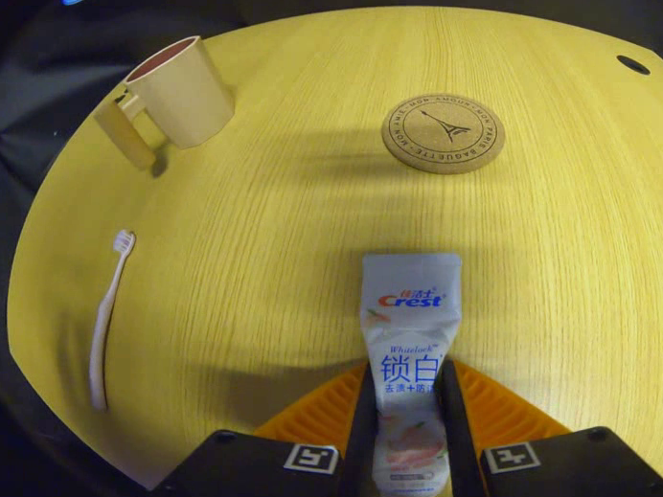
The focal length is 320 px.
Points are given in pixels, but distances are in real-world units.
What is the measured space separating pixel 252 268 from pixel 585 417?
22.4cm

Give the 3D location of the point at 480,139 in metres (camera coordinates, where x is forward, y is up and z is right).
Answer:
(0.195, 0.092, 0.106)

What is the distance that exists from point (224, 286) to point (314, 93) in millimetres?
208

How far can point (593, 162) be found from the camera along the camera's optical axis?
0.556ft

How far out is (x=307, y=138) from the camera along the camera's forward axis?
0.757ft

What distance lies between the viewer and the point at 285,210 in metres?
0.204

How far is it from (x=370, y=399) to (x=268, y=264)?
109 millimetres

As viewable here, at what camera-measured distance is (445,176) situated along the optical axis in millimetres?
190

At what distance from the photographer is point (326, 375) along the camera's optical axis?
15.4 centimetres

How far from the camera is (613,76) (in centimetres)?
20.0

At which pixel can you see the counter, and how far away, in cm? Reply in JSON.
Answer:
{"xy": [607, 266], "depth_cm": 13.5}

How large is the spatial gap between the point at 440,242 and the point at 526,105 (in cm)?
18.1

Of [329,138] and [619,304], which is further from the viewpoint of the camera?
[329,138]

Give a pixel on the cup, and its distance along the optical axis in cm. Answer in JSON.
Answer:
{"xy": [176, 89], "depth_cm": 20.0}

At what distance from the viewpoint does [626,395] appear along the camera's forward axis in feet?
0.321

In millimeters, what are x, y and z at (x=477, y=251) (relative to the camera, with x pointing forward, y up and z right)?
(162, -2, 83)

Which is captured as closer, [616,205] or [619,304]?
[619,304]

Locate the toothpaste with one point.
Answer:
(408,333)

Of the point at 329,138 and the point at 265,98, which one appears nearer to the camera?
the point at 329,138

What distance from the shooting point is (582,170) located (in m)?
0.168

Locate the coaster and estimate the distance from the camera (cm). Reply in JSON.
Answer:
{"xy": [444, 133], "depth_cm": 20.4}
